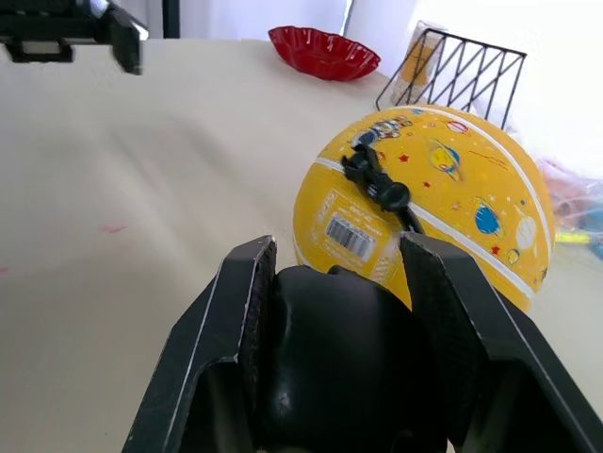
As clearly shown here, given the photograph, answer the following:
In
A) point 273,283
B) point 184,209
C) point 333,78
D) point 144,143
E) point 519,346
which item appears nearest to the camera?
point 519,346

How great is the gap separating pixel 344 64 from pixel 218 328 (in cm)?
72.8

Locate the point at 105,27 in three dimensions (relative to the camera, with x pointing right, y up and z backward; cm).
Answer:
(-12.8, 12.9, -23.8)

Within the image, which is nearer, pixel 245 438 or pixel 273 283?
pixel 245 438

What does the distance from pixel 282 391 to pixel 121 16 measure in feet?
0.838

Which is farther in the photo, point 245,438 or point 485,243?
point 485,243

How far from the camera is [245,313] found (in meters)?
0.065

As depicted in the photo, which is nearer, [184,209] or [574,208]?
[184,209]

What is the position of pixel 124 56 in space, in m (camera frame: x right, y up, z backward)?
(-0.106, 0.102, -0.221)

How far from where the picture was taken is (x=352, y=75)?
28.51 inches

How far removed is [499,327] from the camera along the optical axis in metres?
0.061

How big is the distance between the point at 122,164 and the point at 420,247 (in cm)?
38.3

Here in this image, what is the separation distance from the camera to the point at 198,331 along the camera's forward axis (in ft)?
0.204

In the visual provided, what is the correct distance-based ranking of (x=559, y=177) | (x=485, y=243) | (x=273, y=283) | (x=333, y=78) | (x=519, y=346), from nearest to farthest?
1. (x=519, y=346)
2. (x=273, y=283)
3. (x=485, y=243)
4. (x=559, y=177)
5. (x=333, y=78)

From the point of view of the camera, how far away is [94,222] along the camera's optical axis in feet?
1.055

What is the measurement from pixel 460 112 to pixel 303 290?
0.626 ft

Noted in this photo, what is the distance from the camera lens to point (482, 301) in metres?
0.064

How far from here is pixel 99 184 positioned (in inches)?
14.17

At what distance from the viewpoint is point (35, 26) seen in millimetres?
234

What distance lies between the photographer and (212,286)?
71 millimetres

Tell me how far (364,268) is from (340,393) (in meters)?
0.137

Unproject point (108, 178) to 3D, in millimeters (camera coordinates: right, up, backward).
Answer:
(-193, 47, -369)

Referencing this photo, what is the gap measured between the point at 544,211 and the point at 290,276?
180mm
